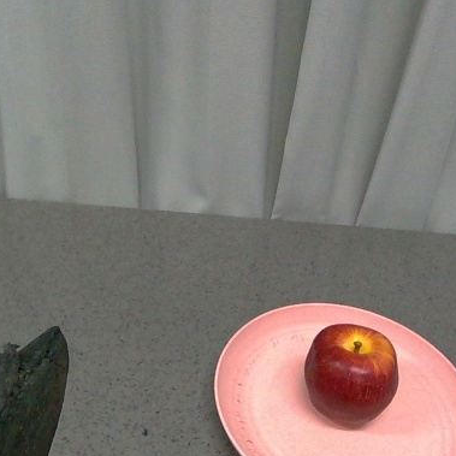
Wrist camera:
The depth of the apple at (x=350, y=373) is 37.4 cm.
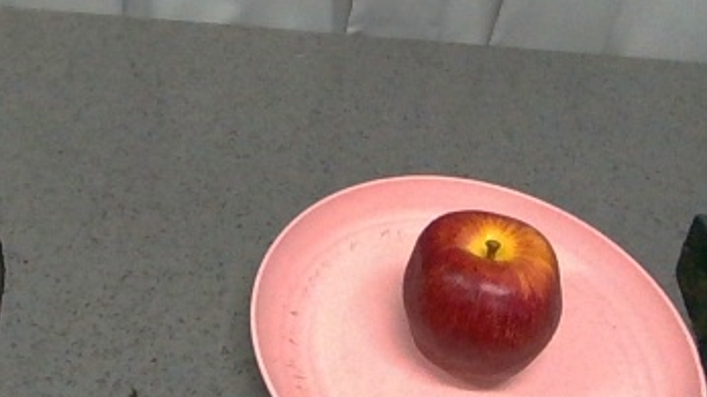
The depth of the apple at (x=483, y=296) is 37.4 cm.
